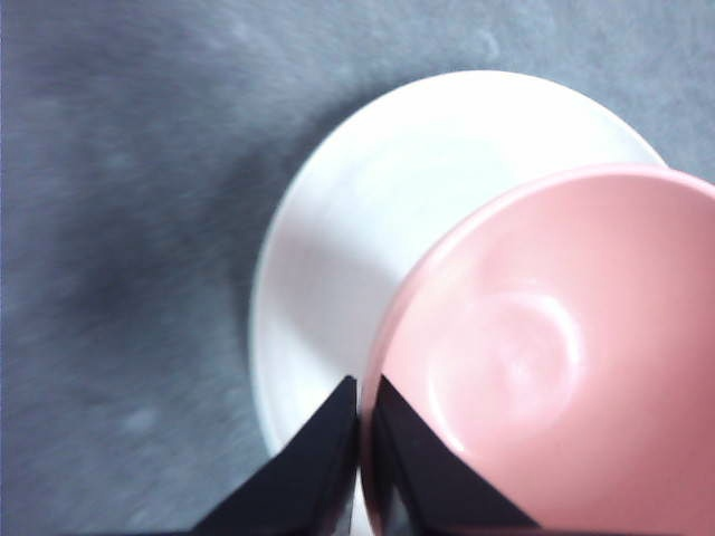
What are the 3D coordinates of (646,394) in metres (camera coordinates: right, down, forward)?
(0.086, 0.039, 0.157)

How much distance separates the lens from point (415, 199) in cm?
21.3

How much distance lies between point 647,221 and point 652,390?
0.057 m

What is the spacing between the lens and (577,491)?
5.99 inches

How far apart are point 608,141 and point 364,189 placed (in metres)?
0.110

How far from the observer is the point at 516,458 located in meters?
0.160

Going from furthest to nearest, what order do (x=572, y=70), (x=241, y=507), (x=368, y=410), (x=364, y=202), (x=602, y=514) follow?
(x=572, y=70) > (x=364, y=202) > (x=602, y=514) > (x=368, y=410) > (x=241, y=507)

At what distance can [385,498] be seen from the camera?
95 mm

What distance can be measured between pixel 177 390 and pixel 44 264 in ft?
0.202

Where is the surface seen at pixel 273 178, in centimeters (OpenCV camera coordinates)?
(-3.6, -3.6, 19.9)

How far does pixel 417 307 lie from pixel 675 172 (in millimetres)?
72

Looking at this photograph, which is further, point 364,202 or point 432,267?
point 364,202

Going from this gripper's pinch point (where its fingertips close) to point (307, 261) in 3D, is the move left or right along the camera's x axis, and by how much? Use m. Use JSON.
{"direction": "left", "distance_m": 0.022}

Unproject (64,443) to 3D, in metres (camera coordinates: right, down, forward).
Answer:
(-0.099, 0.057, 0.166)

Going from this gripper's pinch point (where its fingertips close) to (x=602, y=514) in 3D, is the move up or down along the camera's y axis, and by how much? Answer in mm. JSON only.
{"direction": "down", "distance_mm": 41}

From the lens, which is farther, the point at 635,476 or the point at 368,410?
the point at 635,476

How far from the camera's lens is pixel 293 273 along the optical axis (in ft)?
0.590

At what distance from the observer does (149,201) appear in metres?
0.185

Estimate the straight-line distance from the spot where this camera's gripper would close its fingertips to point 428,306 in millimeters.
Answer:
39

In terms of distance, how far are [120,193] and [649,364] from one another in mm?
186

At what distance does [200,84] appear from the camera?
19.6 centimetres

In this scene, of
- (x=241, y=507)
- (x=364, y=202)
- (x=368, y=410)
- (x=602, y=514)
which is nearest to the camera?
(x=241, y=507)

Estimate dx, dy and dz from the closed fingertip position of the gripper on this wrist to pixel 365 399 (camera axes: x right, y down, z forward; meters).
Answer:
(-0.001, -0.003, -0.021)

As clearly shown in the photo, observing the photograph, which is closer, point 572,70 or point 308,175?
point 308,175

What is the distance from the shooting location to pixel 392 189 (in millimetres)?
209

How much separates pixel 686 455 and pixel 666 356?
0.093 feet

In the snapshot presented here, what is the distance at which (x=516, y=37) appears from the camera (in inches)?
9.53
